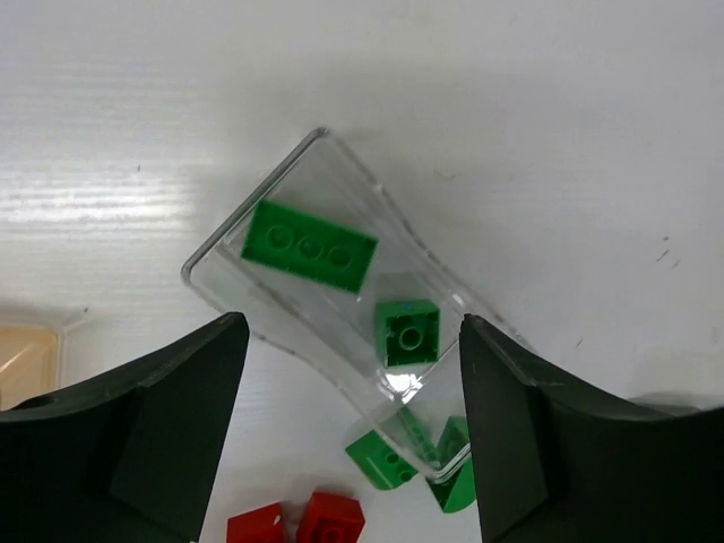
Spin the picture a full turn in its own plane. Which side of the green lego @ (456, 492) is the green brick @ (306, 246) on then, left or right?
left
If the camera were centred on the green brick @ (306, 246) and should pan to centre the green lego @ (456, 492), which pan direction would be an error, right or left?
left
